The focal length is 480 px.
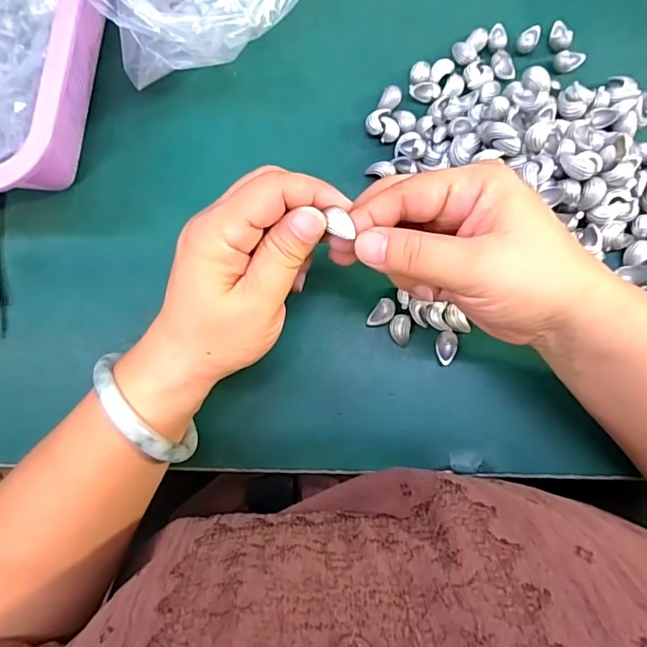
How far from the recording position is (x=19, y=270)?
1.062 feet

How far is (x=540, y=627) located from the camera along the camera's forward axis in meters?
0.166

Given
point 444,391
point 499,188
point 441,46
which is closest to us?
point 499,188

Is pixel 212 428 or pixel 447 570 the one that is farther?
pixel 212 428

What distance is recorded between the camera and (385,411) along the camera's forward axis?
0.303 meters

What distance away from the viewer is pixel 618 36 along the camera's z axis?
322 mm

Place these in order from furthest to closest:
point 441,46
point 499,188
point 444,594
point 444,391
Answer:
1. point 441,46
2. point 444,391
3. point 499,188
4. point 444,594

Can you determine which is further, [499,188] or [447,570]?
[499,188]

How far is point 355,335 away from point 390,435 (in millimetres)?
64

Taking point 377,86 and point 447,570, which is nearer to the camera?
point 447,570

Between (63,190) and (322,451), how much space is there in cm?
25.2

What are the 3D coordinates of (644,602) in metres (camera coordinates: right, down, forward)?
(0.107, 0.093, 0.173)

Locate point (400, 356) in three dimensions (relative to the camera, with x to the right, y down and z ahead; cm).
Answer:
(4.7, 2.0, 30.5)

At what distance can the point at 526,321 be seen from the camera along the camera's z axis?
21.4 centimetres

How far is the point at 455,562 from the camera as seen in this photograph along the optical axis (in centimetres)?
18.7

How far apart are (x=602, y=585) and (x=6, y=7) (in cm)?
43.8

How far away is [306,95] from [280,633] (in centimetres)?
31.4

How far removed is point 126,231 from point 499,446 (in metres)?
0.279

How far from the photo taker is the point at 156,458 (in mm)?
232

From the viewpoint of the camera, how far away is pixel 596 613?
0.169 meters

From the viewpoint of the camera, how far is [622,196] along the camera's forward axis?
0.284m

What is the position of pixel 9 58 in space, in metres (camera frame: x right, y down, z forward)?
(-0.208, -0.176, 0.302)

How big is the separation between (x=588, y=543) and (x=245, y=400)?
0.191 metres
